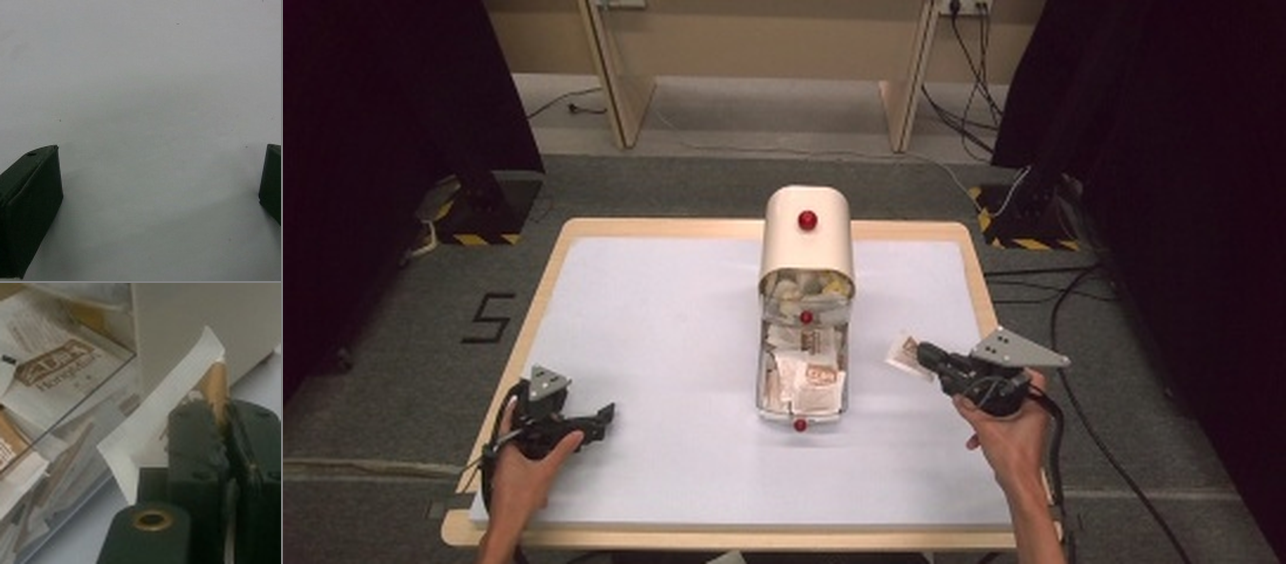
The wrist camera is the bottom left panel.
Q1. Given 10 cm, is point (266, 549) nearer the camera than that?
A1. yes

Q2. How far away does point (95, 385) sit from the point where this was shot in cm?
A2. 24.0 cm

Q3. Find the real distance, not the image one, between point (162, 560) and point (14, 508). In cm, please.
A3. 15.7 cm

Q4. Check: point (147, 392) nearer than 50 cm to camera?
A4. yes

Q5. What's the depth of point (14, 508) in this frame in cm?
A5. 20.8 cm

Q6. Point (162, 560) is how far from the camera in cm?
A6. 6.2 cm

Q7. Compute the depth of point (70, 326) in camera coordinates. In cm, please.
A7. 27.3 cm

